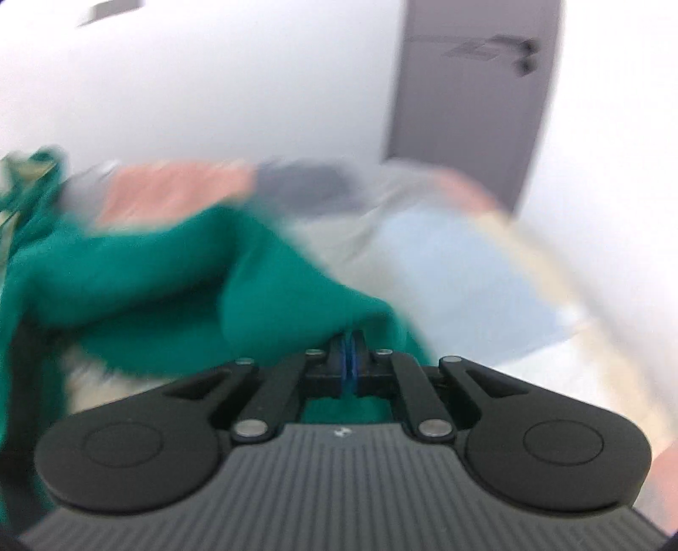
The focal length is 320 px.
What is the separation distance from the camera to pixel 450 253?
0.356 m

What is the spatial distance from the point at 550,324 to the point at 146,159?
5.543ft

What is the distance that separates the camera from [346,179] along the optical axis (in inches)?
18.53

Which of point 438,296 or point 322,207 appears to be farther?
point 322,207

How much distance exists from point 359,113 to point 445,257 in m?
1.378

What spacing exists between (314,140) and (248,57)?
1.806 ft

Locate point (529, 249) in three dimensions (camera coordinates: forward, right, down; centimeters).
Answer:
(39.0, 25.7, -2.6)

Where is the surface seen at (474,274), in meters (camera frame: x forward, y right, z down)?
(0.329, 0.141, 0.007)

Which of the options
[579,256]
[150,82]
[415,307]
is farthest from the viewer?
[150,82]

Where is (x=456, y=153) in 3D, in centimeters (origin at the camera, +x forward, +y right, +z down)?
(113.0, 43.0, -44.5)

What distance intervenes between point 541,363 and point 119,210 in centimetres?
50.6

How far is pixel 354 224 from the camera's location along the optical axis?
37.4 cm

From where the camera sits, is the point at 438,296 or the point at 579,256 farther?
the point at 579,256

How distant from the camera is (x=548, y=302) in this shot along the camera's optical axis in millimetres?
298

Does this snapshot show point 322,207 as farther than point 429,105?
No

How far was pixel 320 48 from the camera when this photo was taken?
123.8 centimetres

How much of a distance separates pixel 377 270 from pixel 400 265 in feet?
0.095

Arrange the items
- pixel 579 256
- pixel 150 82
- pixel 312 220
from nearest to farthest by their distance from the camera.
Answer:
1. pixel 312 220
2. pixel 579 256
3. pixel 150 82

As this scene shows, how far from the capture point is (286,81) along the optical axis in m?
1.295

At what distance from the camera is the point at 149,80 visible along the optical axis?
1080 millimetres

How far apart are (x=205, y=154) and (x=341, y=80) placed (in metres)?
0.760

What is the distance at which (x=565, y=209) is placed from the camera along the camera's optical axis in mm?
696

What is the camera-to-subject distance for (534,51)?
0.655 metres
